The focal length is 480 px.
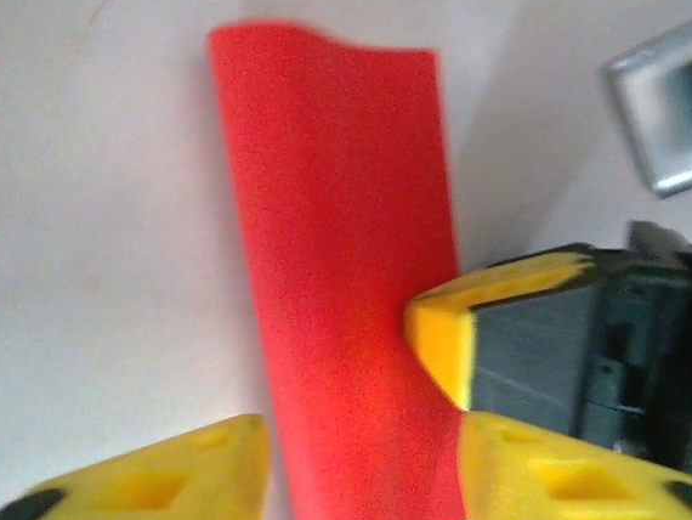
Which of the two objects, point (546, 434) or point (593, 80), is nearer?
point (546, 434)

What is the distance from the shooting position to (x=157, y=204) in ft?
0.450

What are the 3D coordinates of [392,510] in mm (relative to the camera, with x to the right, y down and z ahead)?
(18, 97, 184)

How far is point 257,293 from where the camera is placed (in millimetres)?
148

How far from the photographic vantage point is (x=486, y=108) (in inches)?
7.52

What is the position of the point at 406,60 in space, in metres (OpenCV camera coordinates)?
(0.022, -0.072, 0.170)

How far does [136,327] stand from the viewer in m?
0.138

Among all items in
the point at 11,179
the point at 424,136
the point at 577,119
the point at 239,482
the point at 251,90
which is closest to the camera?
the point at 239,482

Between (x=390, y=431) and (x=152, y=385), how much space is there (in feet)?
0.287

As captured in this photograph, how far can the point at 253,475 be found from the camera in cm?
7.9

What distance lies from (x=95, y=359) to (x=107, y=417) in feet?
0.058

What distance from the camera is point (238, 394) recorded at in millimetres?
154

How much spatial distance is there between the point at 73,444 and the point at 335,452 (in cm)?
8.2

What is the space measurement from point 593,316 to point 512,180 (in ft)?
0.288

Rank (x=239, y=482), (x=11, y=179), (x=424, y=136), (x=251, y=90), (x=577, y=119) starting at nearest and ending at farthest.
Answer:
(x=239, y=482), (x=11, y=179), (x=251, y=90), (x=424, y=136), (x=577, y=119)

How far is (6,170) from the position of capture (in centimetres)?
12.0

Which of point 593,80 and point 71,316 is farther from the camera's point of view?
point 593,80

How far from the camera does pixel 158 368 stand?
142 millimetres

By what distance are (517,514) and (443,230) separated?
0.134 m

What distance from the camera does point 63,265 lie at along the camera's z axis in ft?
0.419

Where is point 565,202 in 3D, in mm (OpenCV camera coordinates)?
(102, -27, 220)

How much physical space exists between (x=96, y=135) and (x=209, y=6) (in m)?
0.049

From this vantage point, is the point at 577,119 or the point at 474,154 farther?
the point at 577,119
